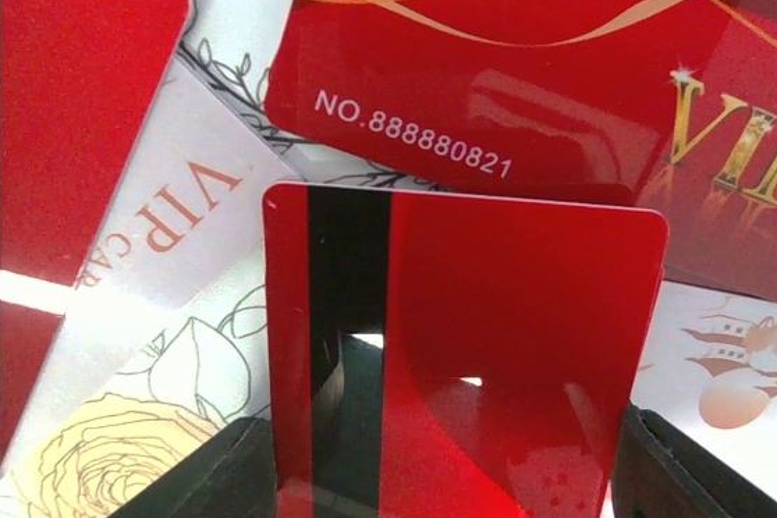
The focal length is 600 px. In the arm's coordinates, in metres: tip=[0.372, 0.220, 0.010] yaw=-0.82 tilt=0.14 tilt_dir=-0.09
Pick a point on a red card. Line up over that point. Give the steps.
Red card: pixel (462, 304)
Spot straight below the gripper: (450, 446)
Gap right in the image ≈ 0.002 m
Gap up in the image ≈ 0.027 m
Image right, in the arm's axes = (cos(yaw), sin(yaw)) = (cos(-0.82), sin(-0.82)) = (0.682, -0.731)
Image up, in the arm's axes = (-sin(yaw), cos(yaw)) = (0.731, 0.682)
Move = gap right · image right + gap up · image up = 0.002 · (0.682, -0.731) + 0.027 · (0.731, 0.682) = (0.021, 0.017) m
New position = tip + move = (0.372, 0.220) + (0.021, 0.017) = (0.393, 0.237) m
Length of the move = √(0.021² + 0.017²) = 0.027 m
Lined up already (within 0.02 m)? 0.027 ≥ 0.02, so no
